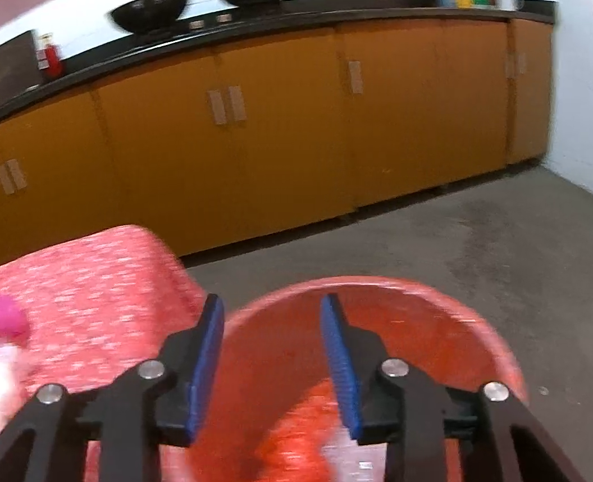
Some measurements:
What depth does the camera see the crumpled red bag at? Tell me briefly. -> Close to 27.4 centimeters.
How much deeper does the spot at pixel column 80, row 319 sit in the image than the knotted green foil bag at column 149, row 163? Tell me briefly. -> I don't see any knotted green foil bag in this image.
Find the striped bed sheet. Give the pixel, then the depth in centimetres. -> I don't see any striped bed sheet in this image.
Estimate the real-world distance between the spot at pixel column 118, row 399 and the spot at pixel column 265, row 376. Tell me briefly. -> 30.2 centimeters or so.
